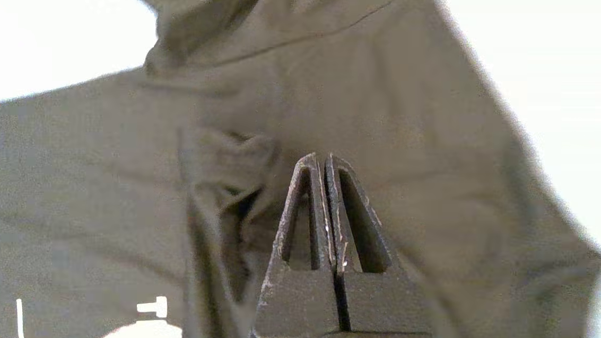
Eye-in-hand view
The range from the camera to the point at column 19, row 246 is 233 mm.
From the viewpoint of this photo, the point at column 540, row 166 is 192 mm away.
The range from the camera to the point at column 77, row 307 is 220 mm.
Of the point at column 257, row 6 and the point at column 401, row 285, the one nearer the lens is the point at column 401, row 285.
